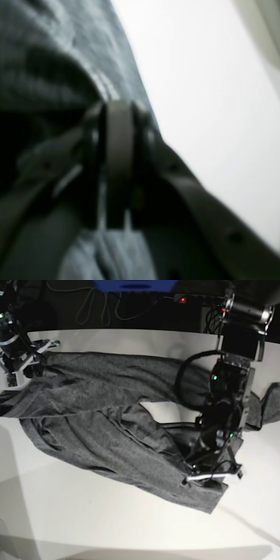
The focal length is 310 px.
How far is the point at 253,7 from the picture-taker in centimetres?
44.1

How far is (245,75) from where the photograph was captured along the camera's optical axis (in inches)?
16.35

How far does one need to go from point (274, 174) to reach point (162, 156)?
16.62 inches

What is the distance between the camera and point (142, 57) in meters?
0.270

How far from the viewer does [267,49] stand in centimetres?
47.1

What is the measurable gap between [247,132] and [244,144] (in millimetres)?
18

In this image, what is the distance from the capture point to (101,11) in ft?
0.712

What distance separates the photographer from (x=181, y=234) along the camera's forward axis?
76mm

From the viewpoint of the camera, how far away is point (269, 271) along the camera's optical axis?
2.27 inches

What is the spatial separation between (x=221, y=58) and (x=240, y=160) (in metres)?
0.127

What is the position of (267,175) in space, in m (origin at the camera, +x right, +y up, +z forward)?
(0.178, -0.050, 0.452)

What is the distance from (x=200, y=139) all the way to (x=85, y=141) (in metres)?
0.249

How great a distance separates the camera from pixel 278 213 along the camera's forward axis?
47.4 centimetres

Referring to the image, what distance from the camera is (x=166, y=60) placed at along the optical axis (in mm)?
296

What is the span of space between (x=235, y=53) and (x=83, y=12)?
0.249m

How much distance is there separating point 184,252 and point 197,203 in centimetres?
1.2

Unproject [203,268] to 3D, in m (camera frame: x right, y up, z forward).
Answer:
(0.013, -0.027, 0.065)

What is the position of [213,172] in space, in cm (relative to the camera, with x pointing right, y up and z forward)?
(7.9, -3.6, 34.9)
